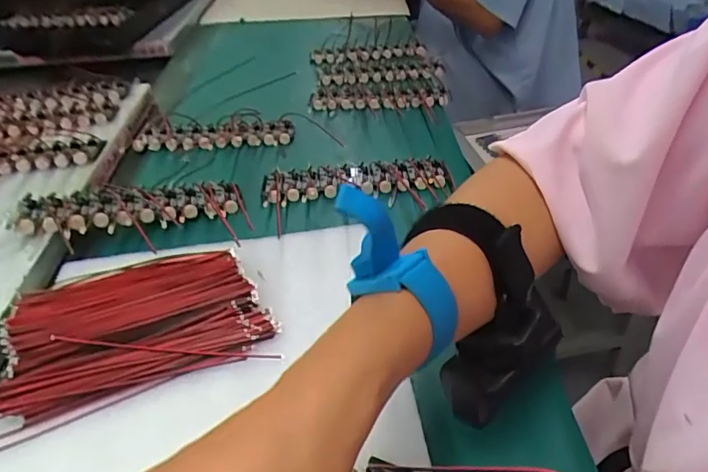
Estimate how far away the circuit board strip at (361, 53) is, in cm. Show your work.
Endpoints: (310, 57), (426, 50)
True span ≈ 16.3 cm
Span in the image = √((426 − 310)² + (57 − 50)²) = 116 px
Focal length ≈ 530 px
Distance = focal length × true span / span in the image = 530 × 16.3 / 116 = 74.5 cm
